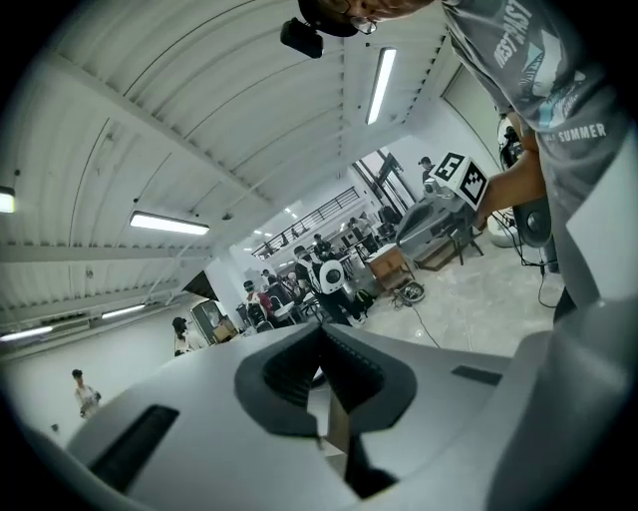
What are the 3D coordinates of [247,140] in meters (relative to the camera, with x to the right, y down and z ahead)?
(-0.832, -1.303, 1.437)

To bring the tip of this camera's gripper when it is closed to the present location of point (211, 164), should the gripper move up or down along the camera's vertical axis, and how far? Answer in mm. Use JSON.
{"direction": "up", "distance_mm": 981}

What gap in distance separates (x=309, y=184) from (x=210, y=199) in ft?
5.99

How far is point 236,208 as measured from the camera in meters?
2.53

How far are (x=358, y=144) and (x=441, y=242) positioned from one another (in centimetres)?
266.2

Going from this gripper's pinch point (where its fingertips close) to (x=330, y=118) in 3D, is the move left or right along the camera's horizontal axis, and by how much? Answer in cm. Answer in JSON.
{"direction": "right", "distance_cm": 16.6}

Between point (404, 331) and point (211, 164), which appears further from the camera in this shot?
point (404, 331)

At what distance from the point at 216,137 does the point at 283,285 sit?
3.06m

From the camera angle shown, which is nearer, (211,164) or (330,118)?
(211,164)

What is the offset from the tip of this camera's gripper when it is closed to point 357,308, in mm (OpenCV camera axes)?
(676, 969, 2395)

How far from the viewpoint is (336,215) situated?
480.6 centimetres

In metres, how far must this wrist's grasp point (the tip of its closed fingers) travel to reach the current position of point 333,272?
1.62

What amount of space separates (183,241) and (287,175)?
231.5 cm

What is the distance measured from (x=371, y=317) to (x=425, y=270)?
1.36m

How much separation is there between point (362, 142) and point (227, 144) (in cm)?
267.8

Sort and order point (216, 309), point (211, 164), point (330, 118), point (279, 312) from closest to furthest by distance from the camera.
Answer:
point (211, 164), point (330, 118), point (279, 312), point (216, 309)

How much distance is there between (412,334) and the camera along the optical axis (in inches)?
53.30

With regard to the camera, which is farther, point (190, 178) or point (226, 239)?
point (226, 239)

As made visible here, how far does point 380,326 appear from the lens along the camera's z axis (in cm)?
187.0

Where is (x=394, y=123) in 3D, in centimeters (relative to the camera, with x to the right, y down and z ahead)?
(170.3, -287.5, 256.0)

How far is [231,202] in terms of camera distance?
226.0 centimetres

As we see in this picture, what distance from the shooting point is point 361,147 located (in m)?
2.79

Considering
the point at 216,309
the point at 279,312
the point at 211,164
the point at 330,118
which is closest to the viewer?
the point at 211,164

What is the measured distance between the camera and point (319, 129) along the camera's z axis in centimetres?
188.6

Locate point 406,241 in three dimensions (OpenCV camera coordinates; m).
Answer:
(0.156, -0.018, 0.245)

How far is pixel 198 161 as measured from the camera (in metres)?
1.08

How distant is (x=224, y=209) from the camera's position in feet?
7.64
